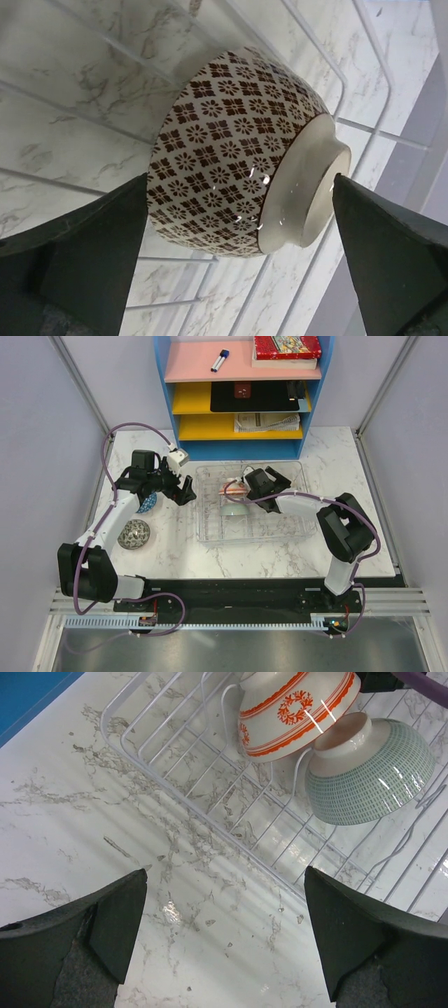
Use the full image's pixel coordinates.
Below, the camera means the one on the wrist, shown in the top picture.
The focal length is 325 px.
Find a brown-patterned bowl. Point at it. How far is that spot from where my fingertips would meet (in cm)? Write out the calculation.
Where the fingertips would meet: pixel (240, 183), depth ≈ 14.9 cm
Brown-patterned bowl: pixel (220, 146), depth ≈ 12.1 cm
Forward = object depth − fingertip depth = 12.1 − 14.9 = -2.8 cm
Right of the fingertips ≈ -0.7 cm
Down from the fingertips ≈ -1.7 cm
Straight-line distance = √(forward² + right² + down²) = √((-2.8)² + (-0.7)² + (-1.7)²) = 3.3 cm
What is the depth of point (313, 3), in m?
0.244
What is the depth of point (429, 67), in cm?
48.7
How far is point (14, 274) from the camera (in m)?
0.062
